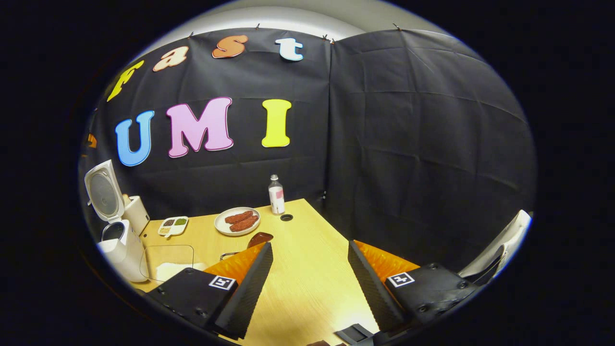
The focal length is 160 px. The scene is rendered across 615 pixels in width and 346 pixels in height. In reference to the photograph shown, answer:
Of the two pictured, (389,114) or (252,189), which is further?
(252,189)

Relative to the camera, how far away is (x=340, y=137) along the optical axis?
0.903 m

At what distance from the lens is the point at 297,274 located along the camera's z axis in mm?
333

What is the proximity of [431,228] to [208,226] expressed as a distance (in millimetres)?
1028

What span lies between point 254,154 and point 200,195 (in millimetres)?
396

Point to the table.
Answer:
(313,269)

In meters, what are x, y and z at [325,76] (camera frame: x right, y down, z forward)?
(0.122, -0.793, 0.854)

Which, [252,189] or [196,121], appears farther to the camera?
[252,189]

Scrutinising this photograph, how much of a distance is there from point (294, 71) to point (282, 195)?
83.9 cm

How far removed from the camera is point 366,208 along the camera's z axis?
2.719 ft

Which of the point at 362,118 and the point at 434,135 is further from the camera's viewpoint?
the point at 362,118

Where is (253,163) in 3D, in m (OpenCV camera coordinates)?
(-0.295, -0.081, 0.796)

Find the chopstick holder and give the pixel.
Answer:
(260, 239)

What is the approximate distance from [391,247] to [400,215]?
24.4cm

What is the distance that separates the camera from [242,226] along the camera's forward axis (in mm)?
538

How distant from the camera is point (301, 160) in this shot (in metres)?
0.942

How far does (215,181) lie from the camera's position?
0.708 m

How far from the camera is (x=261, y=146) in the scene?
792mm

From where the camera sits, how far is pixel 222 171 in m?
0.715
